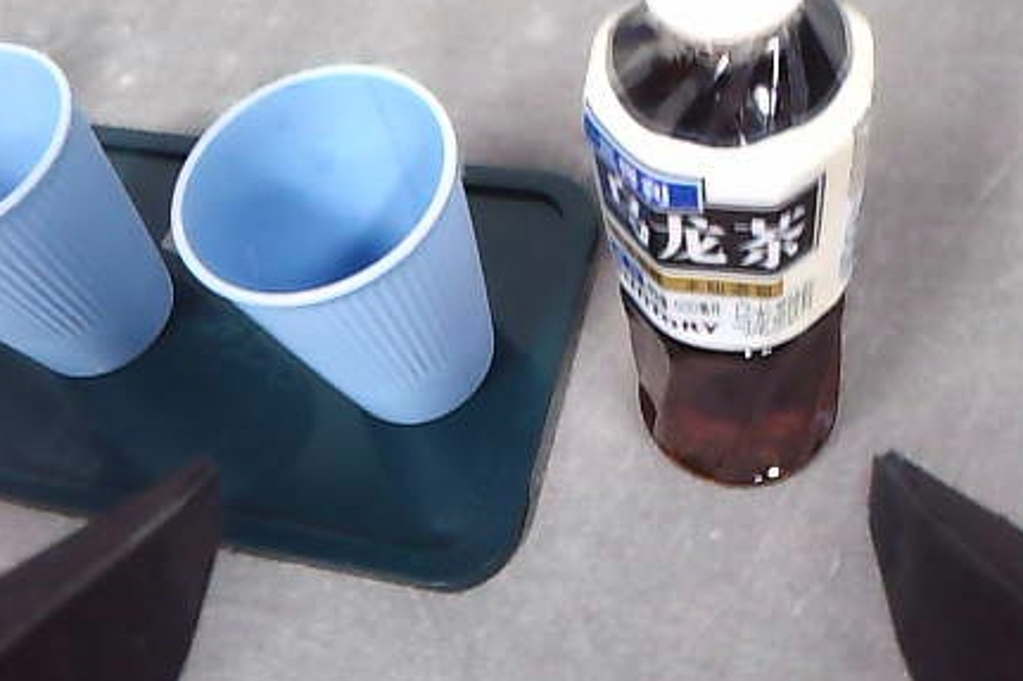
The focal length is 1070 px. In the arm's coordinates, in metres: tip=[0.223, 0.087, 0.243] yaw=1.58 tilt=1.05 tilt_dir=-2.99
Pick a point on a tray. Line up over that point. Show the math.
Tray: at (338, 480)
Going straight down, the gripper lands: below the picture
Gap right in the picture ≈ -0.121 m
Gap up in the picture ≈ 0.107 m
Picture right, in the arm's axes = (cos(yaw), sin(yaw)) = (cos(1.58), sin(1.58)) = (-0.009, 1.000)
Picture up, in the arm's axes = (-sin(yaw), cos(yaw)) = (-1.000, -0.009)
Move = gap right · picture right + gap up · picture up = -0.121 · (-0.009, 1.000) + 0.107 · (-1.000, -0.009) = (-0.106, -0.122) m
Goal = tip + move = (0.223, 0.087) + (-0.106, -0.122) = (0.117, -0.035) m
Length of the move = √((-0.106)² + (-0.122)²) = 0.162 m
Lined up to begin with (within 0.02 m)? 0.162 ≥ 0.02, so no
